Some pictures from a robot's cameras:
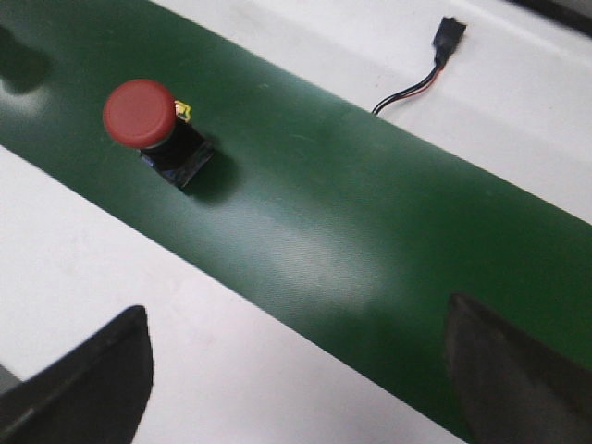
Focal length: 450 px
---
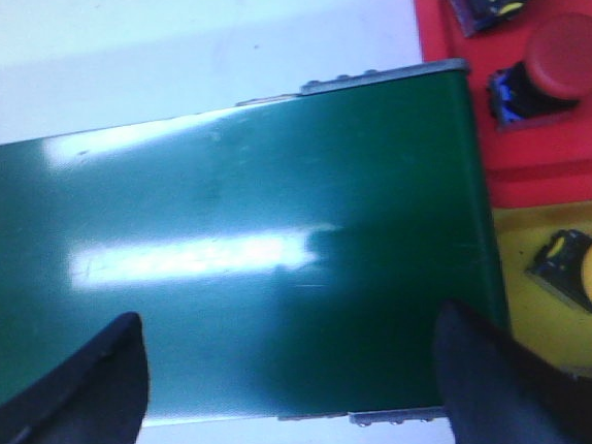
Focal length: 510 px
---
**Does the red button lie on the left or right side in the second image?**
Right.

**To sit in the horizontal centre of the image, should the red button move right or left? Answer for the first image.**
Right.

